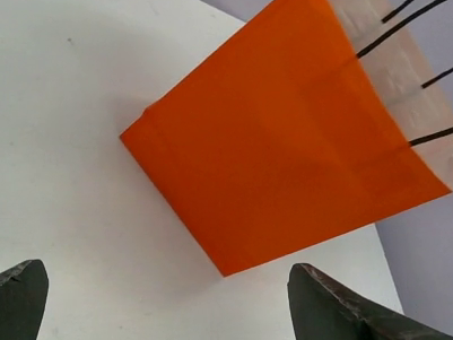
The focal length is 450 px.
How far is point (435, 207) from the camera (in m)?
0.804
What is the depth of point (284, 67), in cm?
35.1
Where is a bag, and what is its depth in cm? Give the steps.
Position in the image: (306, 133)
Edge pixels: (272, 1), (442, 195)
Apparent size = sqrt((442 - 272)^2 + (195 - 1)^2) = 258 px
Actual size ≈ 20.0 cm
Depth = focal length * actual size / apparent size = 450 * 20.0 / 258 = 34.9 cm
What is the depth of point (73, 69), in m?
0.497
